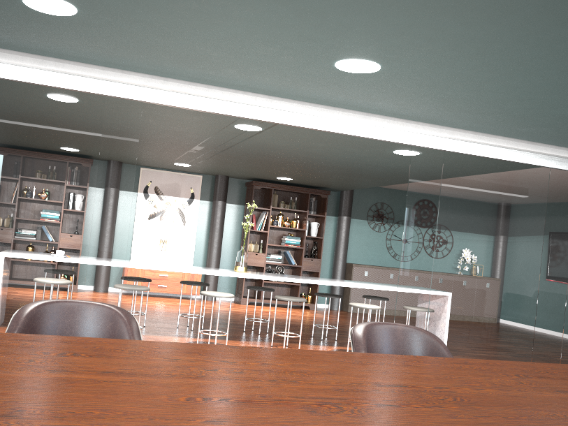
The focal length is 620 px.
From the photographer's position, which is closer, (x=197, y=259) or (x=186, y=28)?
(x=186, y=28)

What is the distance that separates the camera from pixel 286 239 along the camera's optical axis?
10155 mm

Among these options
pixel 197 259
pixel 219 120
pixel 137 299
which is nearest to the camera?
pixel 219 120

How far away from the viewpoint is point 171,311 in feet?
26.2

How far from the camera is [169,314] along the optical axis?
25.2 ft

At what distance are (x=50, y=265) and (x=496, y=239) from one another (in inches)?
132

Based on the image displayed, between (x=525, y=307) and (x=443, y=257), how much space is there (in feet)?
2.81

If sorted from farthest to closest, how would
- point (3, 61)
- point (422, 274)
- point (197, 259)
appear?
point (197, 259), point (422, 274), point (3, 61)

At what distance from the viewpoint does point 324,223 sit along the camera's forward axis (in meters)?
10.3

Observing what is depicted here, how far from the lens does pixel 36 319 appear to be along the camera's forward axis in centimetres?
200

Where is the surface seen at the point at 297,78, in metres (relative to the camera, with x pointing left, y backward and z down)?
(-0.08, -3.76, -0.81)

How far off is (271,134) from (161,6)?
9.95ft

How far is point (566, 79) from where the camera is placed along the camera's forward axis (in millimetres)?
3286

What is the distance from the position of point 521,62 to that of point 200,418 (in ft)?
8.57

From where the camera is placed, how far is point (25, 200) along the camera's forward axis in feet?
12.7

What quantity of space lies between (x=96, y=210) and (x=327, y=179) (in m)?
5.44

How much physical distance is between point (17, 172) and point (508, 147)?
3.59m

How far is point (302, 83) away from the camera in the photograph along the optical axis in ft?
12.7

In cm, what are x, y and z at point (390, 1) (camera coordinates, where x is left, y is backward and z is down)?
(-42, -249, -84)

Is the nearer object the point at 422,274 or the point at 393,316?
the point at 422,274

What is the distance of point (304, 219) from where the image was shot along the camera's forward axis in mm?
10236

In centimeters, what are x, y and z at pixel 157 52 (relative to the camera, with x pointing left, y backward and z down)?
(71, -350, -91)

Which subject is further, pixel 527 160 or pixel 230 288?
pixel 230 288
